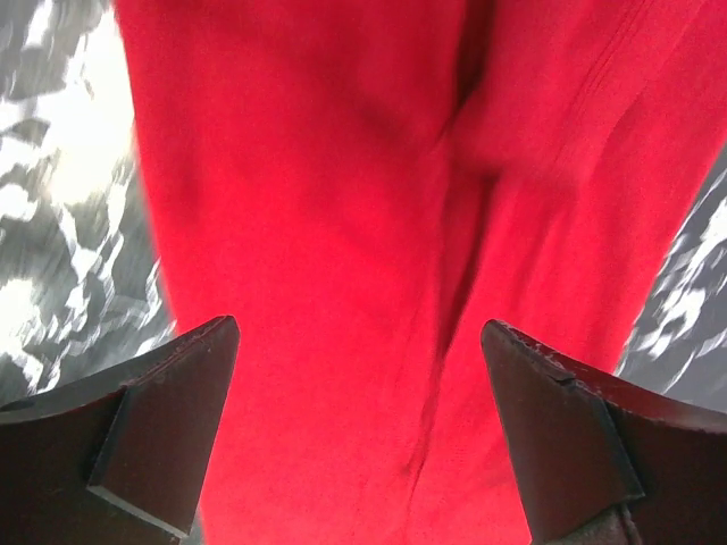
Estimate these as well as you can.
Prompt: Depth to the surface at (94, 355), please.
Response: The surface at (94, 355) sits about 21.7 centimeters away.

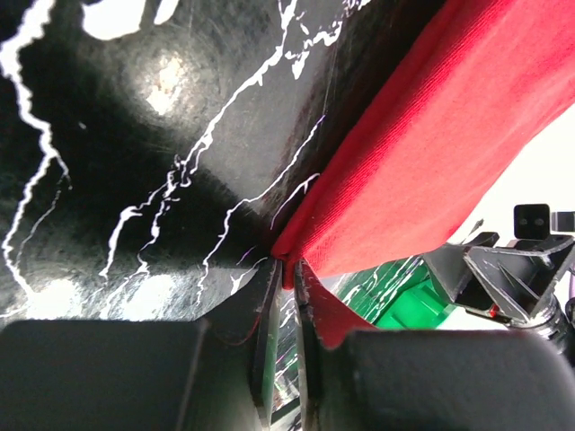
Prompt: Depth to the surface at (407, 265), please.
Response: The surface at (407, 265) sits about 37.2 centimeters away.

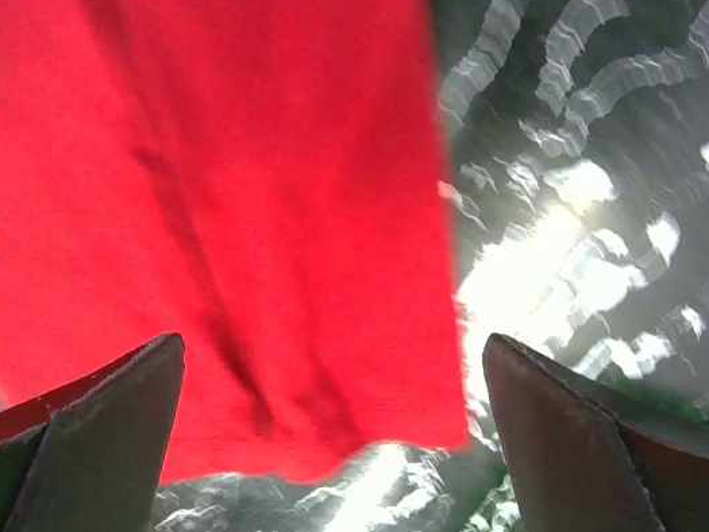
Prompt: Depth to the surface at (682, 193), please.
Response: The surface at (682, 193) sits about 21.3 centimeters away.

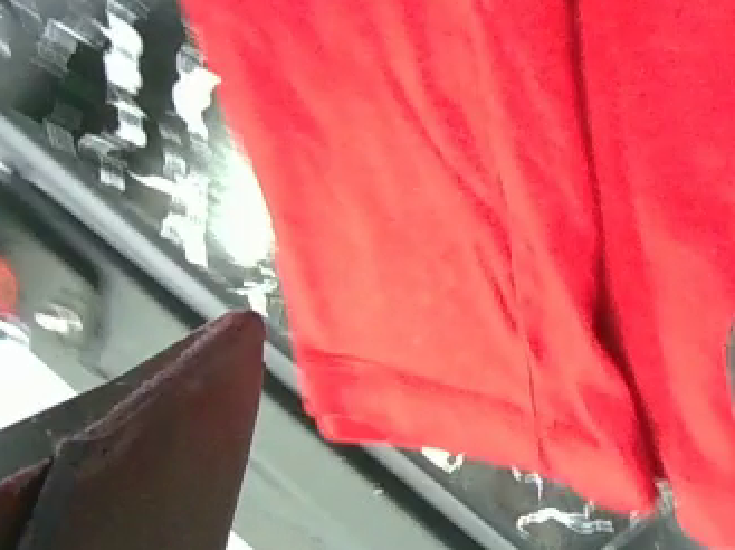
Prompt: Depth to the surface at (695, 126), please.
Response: The surface at (695, 126) sits about 19.5 centimeters away.

